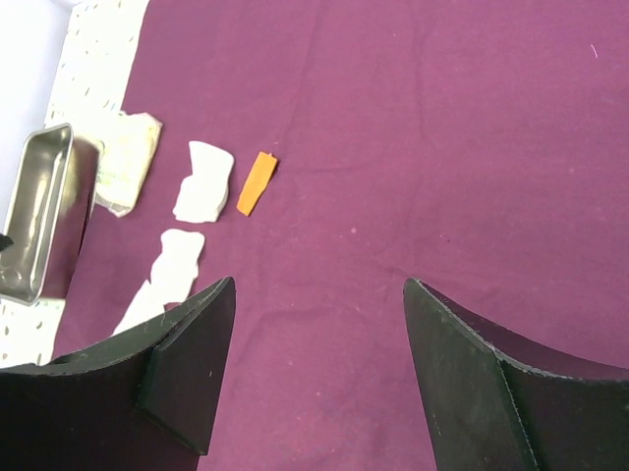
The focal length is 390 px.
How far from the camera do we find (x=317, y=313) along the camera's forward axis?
0.958 ft

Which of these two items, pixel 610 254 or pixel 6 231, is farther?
pixel 6 231

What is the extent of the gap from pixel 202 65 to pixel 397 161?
275 mm

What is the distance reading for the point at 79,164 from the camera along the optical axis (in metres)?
0.488

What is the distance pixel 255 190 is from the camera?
1.132 ft

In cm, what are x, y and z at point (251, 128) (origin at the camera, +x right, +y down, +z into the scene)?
(-6.7, -10.8, 36.5)

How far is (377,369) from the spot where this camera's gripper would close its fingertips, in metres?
0.135

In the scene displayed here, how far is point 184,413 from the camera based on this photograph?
95mm

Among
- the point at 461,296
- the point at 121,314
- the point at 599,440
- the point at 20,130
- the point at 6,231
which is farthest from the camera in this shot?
the point at 20,130

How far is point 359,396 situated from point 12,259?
56.5 centimetres

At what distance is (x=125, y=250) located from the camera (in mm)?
444

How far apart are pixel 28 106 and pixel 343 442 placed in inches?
29.31

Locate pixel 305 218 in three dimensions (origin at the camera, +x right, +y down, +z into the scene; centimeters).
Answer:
(-1.4, -1.9, 31.3)

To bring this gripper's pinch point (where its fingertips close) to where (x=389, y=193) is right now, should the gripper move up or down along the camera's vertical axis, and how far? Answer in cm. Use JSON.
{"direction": "up", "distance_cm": 5.2}

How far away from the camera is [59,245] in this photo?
1.541ft

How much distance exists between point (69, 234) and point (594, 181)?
1.775ft

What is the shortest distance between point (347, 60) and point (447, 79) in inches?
3.59

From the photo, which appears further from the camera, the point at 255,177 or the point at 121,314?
the point at 121,314

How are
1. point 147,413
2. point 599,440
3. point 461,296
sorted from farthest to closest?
point 461,296, point 147,413, point 599,440

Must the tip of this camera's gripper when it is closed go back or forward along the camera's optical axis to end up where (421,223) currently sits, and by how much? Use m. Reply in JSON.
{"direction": "forward", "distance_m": 0.111}

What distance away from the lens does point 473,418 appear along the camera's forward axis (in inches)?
3.23

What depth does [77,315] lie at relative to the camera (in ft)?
1.553

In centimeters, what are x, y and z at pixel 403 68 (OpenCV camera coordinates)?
(6.1, -13.0, 28.7)

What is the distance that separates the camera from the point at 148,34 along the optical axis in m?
0.504

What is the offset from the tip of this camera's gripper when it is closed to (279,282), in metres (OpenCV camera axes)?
(-0.033, 0.015, 0.167)

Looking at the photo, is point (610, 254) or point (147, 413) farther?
point (610, 254)

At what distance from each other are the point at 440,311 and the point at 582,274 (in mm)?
147
